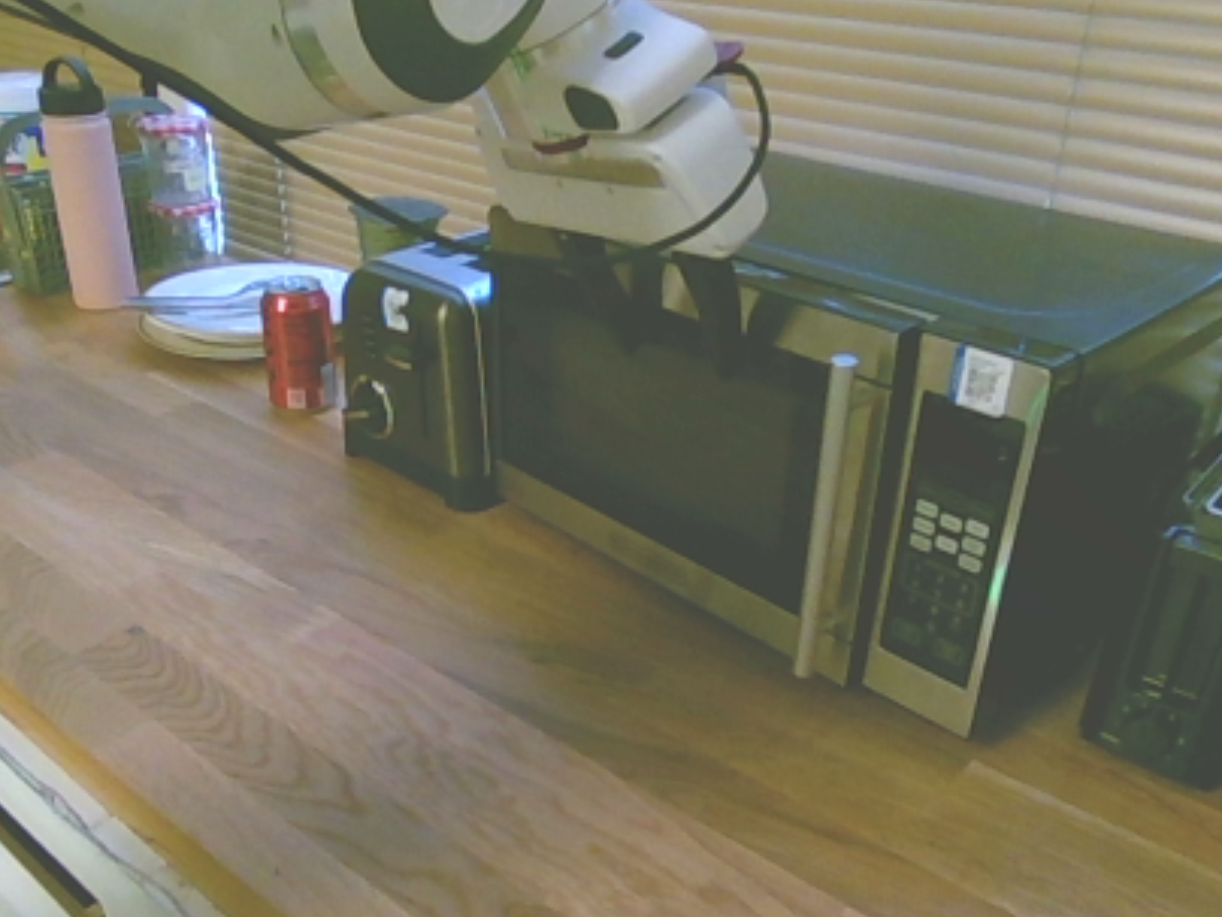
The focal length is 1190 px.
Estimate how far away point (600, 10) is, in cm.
56.8
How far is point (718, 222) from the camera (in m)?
0.58
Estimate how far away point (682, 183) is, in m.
0.57
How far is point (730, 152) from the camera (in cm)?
57.1
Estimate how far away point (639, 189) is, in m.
0.61
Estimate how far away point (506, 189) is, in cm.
72.3
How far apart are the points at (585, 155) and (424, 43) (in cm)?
16.1
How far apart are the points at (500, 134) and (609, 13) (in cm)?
12.5
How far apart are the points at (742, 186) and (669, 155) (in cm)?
4.3
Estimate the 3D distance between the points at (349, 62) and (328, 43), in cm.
1.1
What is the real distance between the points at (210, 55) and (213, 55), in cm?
0.2
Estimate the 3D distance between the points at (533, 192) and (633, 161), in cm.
10.9
